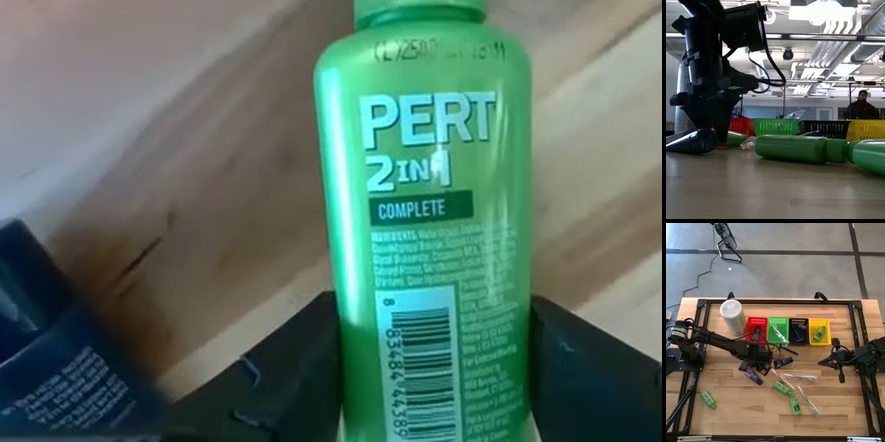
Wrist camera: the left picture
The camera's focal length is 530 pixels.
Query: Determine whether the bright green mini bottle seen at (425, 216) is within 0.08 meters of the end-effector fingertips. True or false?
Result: True.
